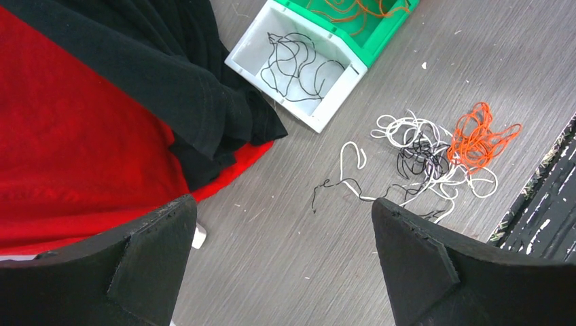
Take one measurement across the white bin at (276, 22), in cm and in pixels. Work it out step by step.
Physical size ~ 18.6 cm
Edge pixels: (249, 26), (345, 98)
Apparent size = sqrt((345 - 249)**2 + (98 - 26)**2) = 120 px
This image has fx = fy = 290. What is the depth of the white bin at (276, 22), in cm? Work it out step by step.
Distance from the camera = focal length * physical size / apparent size = 290 * 18.6 / 120 = 45.0 cm
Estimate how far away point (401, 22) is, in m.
0.426
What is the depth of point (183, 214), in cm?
12.9
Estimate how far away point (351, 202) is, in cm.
44.5
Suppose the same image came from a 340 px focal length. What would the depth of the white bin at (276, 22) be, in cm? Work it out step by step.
Distance from the camera = focal length * physical size / apparent size = 340 * 18.6 / 120 = 52.7 cm
